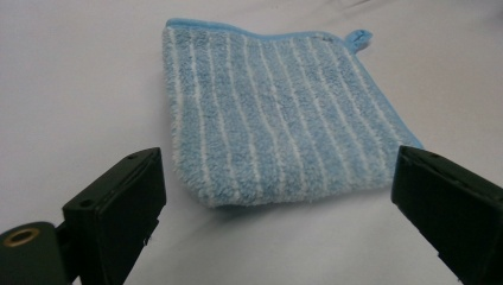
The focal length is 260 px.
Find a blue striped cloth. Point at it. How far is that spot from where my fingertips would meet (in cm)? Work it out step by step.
Where the fingertips would meet: at (275, 157), depth: about 11.2 cm
Blue striped cloth: at (279, 113), depth: about 16.5 cm
Ahead = object depth - fingertip depth = 16.5 - 11.2 = 5.3 cm
Right of the fingertips: about 0.8 cm
Down from the fingertips: about -2.5 cm
Straight-line distance = sqrt(ahead^2 + right^2 + down^2) = sqrt(5.3^2 + 0.8^2 + (-2.5)^2) = 5.9 cm
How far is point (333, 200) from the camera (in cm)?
15.6
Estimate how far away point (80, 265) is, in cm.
6.1
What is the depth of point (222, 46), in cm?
18.4
